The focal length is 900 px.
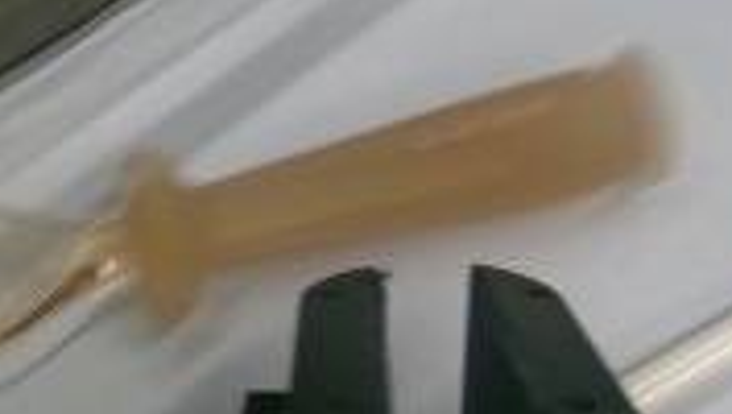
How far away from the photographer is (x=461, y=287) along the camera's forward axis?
0.436 feet

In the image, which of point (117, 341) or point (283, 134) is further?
point (283, 134)

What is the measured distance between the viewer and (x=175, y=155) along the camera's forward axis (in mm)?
145

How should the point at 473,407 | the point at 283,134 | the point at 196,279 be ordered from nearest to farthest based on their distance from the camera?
the point at 473,407
the point at 196,279
the point at 283,134

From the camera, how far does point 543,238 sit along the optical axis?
13.8cm

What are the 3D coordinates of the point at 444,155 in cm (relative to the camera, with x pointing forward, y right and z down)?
(12.7, 1.1, -0.7)

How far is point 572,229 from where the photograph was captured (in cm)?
13.8

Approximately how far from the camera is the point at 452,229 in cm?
13.8

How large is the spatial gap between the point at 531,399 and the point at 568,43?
0.097 metres

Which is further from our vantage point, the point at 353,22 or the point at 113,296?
the point at 353,22

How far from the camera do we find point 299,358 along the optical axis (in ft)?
0.271

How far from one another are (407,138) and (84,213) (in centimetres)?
5.2

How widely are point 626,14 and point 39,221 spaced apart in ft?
0.346

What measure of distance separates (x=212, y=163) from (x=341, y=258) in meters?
0.027

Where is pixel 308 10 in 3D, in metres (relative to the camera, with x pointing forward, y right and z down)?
(0.162, -0.010, -0.034)

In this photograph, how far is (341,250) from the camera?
0.137 metres

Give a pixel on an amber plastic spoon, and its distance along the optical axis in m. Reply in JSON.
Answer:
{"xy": [399, 171], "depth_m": 0.127}

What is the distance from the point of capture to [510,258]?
13.6cm
